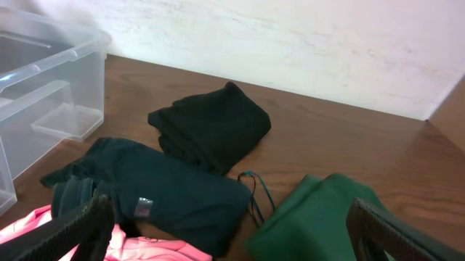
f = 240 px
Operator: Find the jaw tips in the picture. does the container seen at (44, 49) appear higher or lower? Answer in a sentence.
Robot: The container seen at (44, 49) is higher in the picture.
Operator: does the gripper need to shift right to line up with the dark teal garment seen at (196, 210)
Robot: No.
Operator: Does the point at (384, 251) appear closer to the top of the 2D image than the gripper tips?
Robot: No.
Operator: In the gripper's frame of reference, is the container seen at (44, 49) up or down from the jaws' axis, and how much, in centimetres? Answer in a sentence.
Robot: From the hand camera's perspective, the container seen at (44, 49) is offset from the gripper centerline by 3.7 cm up.
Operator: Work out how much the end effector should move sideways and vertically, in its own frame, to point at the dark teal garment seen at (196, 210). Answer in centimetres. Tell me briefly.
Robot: Move the gripper 3.4 cm left and 9.8 cm down.
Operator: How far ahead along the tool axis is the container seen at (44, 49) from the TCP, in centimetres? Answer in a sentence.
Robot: Only counting the approach direction, the container seen at (44, 49) is forward of the fingertip plane by 27.6 cm.
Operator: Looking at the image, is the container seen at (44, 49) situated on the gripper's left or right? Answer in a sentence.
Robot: Relative to the gripper, the container seen at (44, 49) is on the left.
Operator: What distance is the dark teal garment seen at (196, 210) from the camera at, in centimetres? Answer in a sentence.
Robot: In this image, the depth of the dark teal garment seen at (196, 210) is roughly 23.2 cm.
